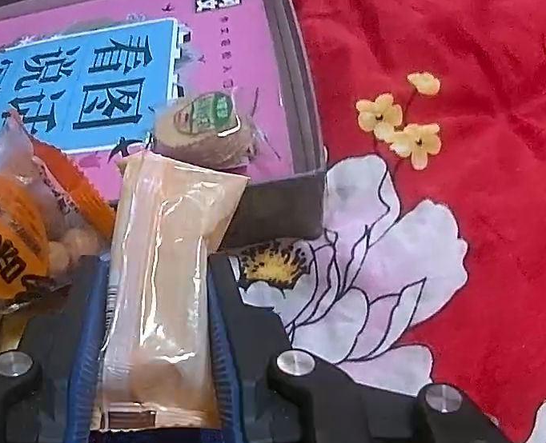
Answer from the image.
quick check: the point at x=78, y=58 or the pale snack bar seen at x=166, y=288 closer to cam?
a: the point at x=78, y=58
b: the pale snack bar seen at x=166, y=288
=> b
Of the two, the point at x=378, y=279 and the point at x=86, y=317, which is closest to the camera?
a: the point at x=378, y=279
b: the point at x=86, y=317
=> b
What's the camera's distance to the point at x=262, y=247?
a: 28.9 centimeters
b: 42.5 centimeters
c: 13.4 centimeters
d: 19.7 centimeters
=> d
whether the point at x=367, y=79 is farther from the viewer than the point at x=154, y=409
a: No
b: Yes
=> b
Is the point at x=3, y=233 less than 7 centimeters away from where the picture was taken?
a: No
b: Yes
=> a
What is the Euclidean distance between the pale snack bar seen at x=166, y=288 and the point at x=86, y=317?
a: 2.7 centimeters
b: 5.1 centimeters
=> a
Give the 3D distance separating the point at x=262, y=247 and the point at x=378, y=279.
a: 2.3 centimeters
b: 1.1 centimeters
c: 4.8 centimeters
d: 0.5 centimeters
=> c
